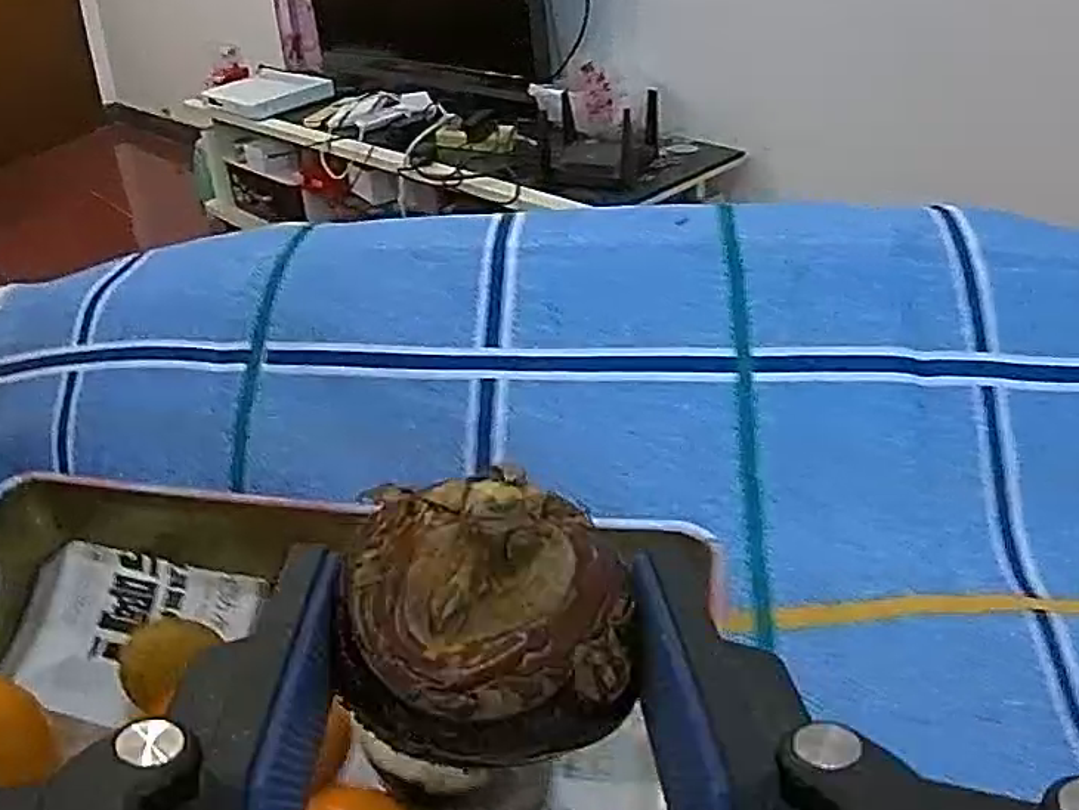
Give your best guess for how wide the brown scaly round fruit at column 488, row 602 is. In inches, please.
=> approximately 1.4 inches
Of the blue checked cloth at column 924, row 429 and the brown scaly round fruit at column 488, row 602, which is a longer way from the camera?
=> the blue checked cloth
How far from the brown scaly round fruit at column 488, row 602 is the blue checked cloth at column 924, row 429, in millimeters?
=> approximately 201 millimeters
